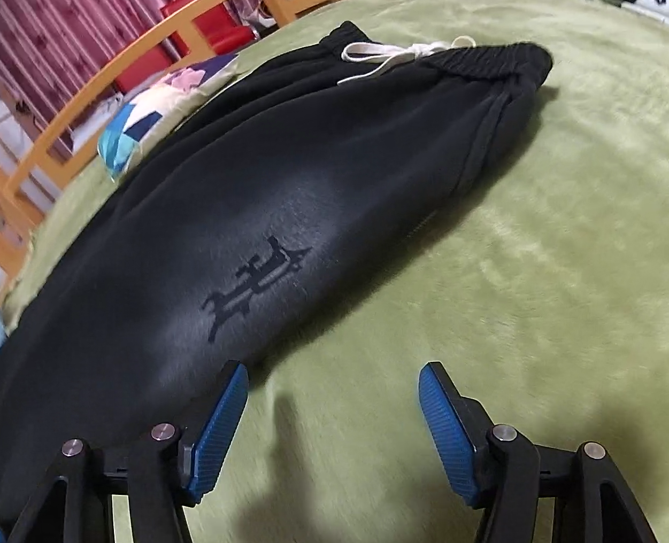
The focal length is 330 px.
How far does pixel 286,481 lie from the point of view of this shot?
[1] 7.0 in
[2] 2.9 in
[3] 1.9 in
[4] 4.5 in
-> 4
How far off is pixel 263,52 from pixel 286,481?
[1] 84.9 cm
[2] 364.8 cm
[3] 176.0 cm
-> 1
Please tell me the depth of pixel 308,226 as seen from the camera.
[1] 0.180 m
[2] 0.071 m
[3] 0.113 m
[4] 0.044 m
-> 1
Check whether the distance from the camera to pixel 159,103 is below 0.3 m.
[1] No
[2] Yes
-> 1
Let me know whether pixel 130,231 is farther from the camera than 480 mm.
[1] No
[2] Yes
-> 1
